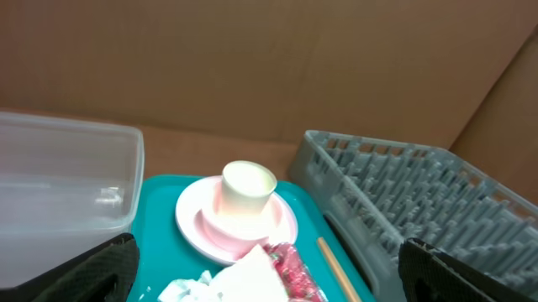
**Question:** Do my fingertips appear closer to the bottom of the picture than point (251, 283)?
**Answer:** Nope.

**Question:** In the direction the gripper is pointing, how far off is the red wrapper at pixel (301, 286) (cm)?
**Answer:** 14.6 centimeters.

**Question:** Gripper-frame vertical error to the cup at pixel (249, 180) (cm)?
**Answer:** Down 13.2 centimeters.

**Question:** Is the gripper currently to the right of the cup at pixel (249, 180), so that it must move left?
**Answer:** Yep.

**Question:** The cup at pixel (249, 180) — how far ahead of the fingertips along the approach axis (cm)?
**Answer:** 25.4 centimeters.

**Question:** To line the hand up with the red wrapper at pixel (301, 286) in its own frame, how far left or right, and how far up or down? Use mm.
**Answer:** Right 37 millimeters, down 210 millimeters.

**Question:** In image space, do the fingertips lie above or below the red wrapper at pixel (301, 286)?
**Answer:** Above.

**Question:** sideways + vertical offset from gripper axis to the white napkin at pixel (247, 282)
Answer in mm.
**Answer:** Left 25 millimeters, down 194 millimeters.

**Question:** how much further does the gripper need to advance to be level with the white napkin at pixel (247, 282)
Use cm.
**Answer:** 13.9 centimeters.

